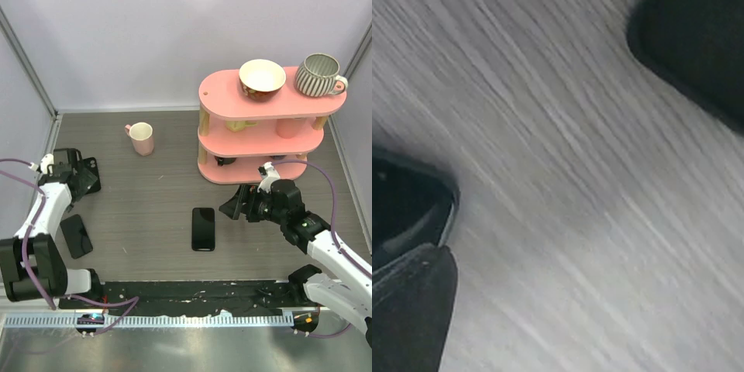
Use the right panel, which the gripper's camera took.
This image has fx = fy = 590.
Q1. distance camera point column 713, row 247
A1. Roughly 0.238 m.

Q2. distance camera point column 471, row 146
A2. Roughly 0.222 m.

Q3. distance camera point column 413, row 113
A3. Roughly 0.218 m.

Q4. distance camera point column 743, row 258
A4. Roughly 0.240 m.

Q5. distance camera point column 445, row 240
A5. Roughly 0.230 m.

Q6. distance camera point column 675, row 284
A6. Roughly 0.242 m.

